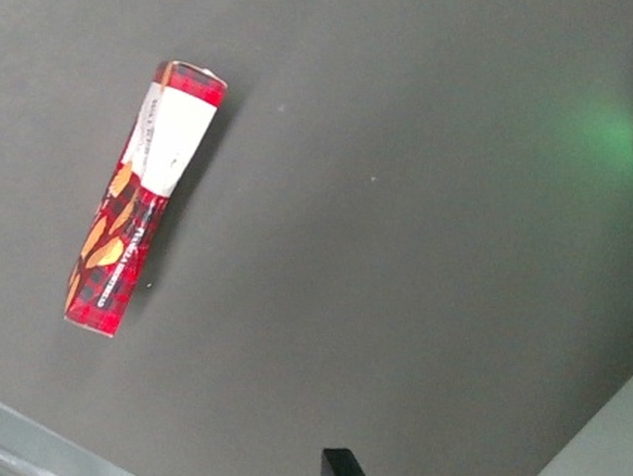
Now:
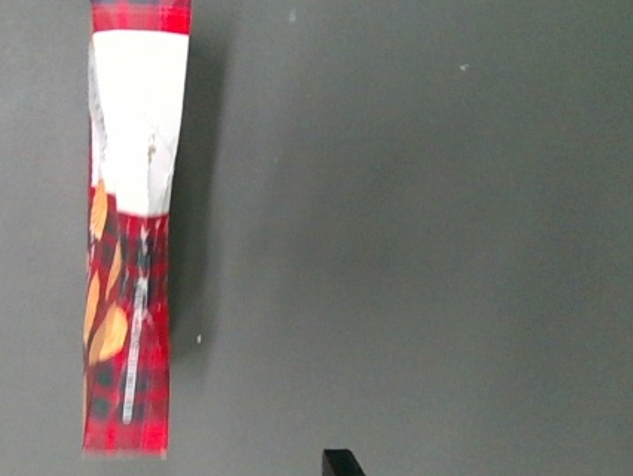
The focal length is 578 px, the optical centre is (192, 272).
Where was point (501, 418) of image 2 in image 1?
[323, 413]
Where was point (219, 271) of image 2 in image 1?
[178, 248]
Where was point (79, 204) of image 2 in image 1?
[106, 171]
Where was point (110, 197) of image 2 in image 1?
[135, 175]
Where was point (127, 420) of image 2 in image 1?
[99, 306]
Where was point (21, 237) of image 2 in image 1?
[61, 178]
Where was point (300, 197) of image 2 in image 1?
[246, 220]
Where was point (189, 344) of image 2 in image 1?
[142, 285]
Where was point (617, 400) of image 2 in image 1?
[400, 429]
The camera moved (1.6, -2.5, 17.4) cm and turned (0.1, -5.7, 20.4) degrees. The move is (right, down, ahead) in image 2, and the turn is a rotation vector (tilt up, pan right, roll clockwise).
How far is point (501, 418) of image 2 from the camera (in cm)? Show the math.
In image 1: (323, 413)
Lens distortion: small
Without the rotation = (323, 413) rotated by (-0.1, 5.7, -20.4) degrees = (427, 352)
Parallax in x = 427 − 501 = -74 px
Pixels from centre = 427 − 192 = 235 px
Depth = (focal length × move right − pixels from centre × move ahead) ÷ parallax = (578 × 1.6 − 235 × 17.4) ÷ (-74) = (924.8 − 4089) ÷ (-74) = -3164.2 ÷ (-74) = 42.8 cm
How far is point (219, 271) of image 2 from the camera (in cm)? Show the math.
In image 1: (178, 248)
Lens distortion: small
Without the rotation = (178, 248) rotated by (-0.1, 5.7, -20.4) degrees = (227, 245)
Parallax in y = 245 − 271 = -26 px
Pixels from centre = 245 − 272 = -27 px
Depth = (focal length × move down − pixels from centre × move ahead) ÷ parallax = (578 × (-2.5) − (-27) × 17.4) ÷ (-26) = (-1445 − (-469.8)) ÷ (-26) = -975.2 ÷ (-26) = 37.5 cm
